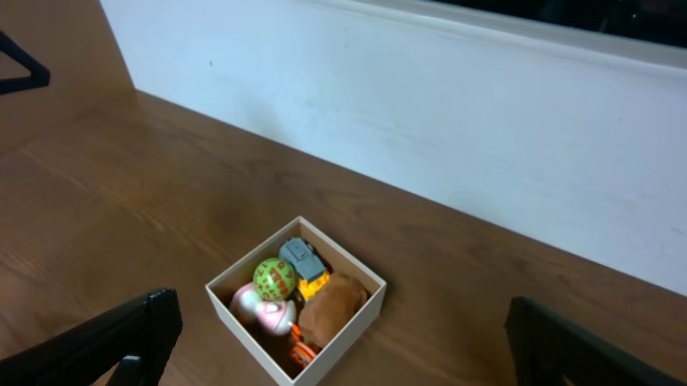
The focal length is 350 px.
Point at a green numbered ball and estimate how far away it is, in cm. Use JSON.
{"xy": [275, 278], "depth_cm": 52.3}
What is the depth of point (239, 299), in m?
0.53
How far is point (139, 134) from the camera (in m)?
0.90
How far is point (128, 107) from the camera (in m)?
0.98
